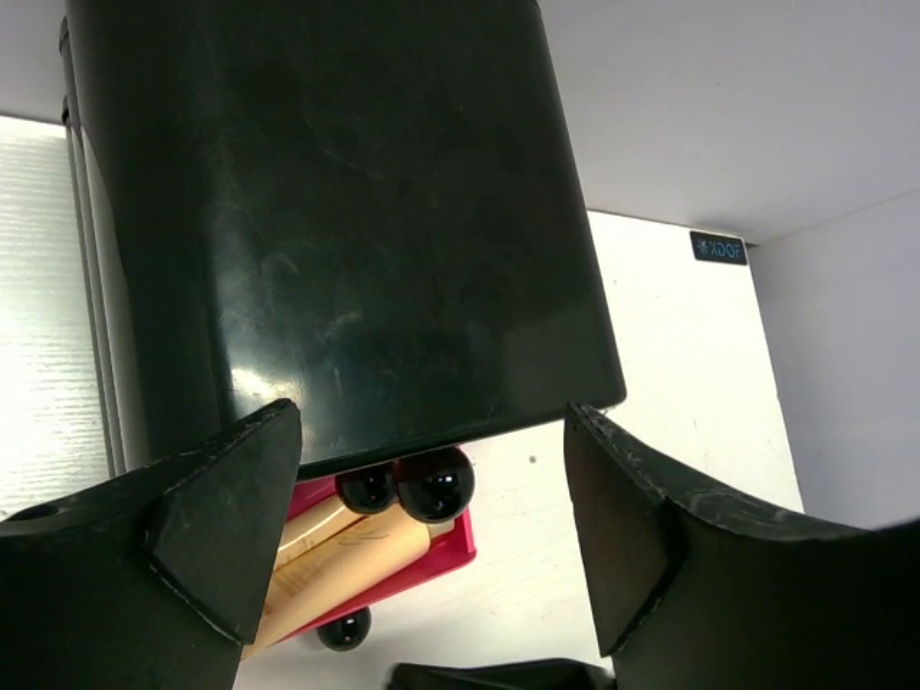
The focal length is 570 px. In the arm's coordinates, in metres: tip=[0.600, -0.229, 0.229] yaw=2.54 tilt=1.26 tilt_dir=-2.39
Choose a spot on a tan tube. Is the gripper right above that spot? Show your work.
Tan tube: at (384, 542)
Going straight down, the gripper lands at: (389, 425)
Gap right in the picture: about 0.078 m
Gap up in the picture: about -0.037 m
Picture right, in the arm's axes = (cos(yaw), sin(yaw)) = (cos(2.54), sin(2.54)) = (-0.824, 0.566)
Picture up, in the arm's axes = (-sin(yaw), cos(yaw)) = (-0.566, -0.824)
Move = gap right * picture right + gap up * picture up = 0.078 * (-0.824, 0.566) + (-0.037) * (-0.566, -0.824) = (-0.043, 0.075) m
Goal = tip + move = (0.600, -0.229) + (-0.043, 0.075) = (0.557, -0.154) m
Distance to move = sqrt((-0.043)^2 + 0.075^2) = 0.086 m
Lined up (within 0.02 m)? 0.086 >= 0.02, so no
